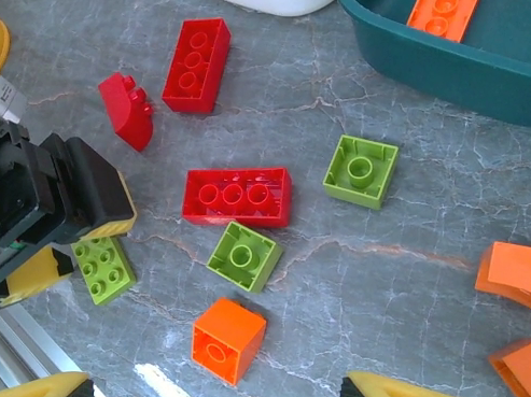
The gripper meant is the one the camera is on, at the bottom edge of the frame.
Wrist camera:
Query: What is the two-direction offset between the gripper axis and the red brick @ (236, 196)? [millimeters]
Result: 13 to the right, 22 down
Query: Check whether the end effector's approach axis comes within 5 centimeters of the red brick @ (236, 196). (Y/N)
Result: Y
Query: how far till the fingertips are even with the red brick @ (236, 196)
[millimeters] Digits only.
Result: 179
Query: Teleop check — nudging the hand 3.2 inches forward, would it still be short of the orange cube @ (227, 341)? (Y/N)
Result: Y
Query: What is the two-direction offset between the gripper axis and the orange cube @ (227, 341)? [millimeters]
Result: 7 to the right, 78 down
